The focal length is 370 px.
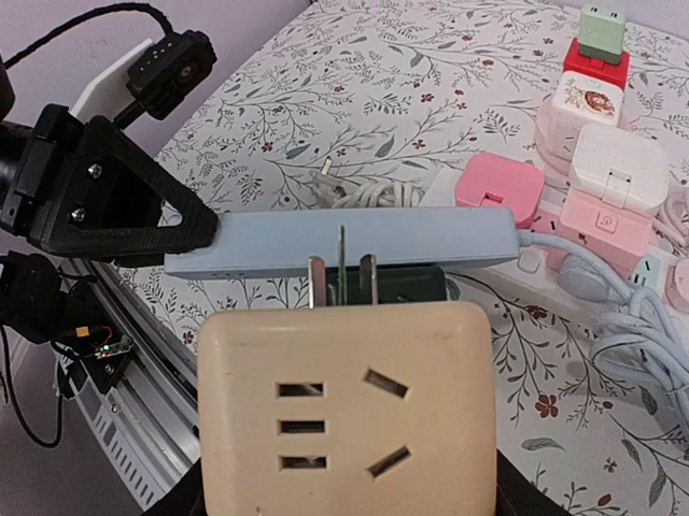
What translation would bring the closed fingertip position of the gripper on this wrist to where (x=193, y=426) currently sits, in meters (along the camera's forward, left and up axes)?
(0.204, 0.144, -0.106)

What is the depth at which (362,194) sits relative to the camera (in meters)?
0.34

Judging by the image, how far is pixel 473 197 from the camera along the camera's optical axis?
0.870 feet

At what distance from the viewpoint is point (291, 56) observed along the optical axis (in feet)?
1.83

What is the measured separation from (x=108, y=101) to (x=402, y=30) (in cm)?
48.2

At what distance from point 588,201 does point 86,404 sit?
21.10 inches

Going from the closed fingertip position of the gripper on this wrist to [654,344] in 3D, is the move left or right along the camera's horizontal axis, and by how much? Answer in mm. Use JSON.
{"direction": "right", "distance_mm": 164}

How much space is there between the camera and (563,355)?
9.13 inches

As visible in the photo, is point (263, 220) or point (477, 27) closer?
point (263, 220)

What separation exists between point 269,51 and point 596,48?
55.1cm

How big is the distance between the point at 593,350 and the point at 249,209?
0.36 meters

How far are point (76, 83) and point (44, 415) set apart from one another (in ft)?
1.65

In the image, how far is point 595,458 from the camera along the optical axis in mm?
188

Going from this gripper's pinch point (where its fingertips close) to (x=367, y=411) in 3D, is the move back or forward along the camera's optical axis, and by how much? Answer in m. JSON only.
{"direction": "back", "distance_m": 0.036}

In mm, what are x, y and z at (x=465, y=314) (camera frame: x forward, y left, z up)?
(62, -21, -10)

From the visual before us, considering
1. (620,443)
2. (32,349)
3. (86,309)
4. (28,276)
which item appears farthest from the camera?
(32,349)

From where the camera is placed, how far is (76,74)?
1.380ft

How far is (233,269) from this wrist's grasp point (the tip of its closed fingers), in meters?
0.09

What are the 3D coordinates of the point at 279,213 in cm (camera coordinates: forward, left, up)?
(15.6, 2.9, 1.9)

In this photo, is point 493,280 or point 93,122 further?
point 493,280

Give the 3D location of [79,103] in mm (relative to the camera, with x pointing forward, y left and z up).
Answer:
(151, 145, 83)

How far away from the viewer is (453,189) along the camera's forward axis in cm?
29.2

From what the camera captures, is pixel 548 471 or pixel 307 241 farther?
pixel 548 471

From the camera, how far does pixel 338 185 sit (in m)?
0.37

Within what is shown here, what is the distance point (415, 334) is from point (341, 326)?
0.041ft

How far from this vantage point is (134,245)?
0.14 m

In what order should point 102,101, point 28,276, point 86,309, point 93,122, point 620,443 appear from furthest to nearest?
point 86,309
point 28,276
point 620,443
point 102,101
point 93,122
